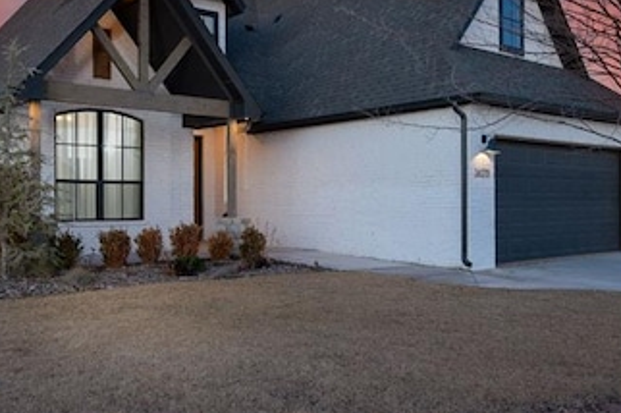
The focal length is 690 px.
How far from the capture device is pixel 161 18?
48.1 ft

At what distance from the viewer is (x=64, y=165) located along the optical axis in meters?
14.1

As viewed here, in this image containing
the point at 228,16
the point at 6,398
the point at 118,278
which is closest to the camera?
the point at 6,398

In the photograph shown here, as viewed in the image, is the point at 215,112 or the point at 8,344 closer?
the point at 8,344

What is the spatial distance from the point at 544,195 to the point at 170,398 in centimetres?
1254

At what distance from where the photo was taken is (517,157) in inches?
590

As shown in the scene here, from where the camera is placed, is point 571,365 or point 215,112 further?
point 215,112

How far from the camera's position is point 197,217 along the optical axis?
18.0 metres

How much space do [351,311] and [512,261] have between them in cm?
720

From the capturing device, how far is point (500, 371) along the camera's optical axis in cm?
582

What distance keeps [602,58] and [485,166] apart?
879 centimetres

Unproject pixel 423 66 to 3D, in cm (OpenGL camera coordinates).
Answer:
(238, 298, -1481)

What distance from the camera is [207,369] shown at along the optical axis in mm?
5745

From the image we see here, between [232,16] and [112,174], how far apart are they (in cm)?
732

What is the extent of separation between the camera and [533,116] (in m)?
14.8

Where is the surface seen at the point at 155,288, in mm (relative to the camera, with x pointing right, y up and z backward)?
(-2362, -1239, -10307)

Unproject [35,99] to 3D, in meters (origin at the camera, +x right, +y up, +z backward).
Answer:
(-4.82, 1.87, -11.78)

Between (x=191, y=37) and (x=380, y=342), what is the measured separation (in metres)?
9.04

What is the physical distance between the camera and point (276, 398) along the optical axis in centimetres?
500

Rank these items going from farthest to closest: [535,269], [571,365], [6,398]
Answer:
1. [535,269]
2. [571,365]
3. [6,398]

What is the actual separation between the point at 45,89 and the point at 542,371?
382 inches

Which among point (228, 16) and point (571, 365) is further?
point (228, 16)

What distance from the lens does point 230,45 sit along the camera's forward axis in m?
20.1
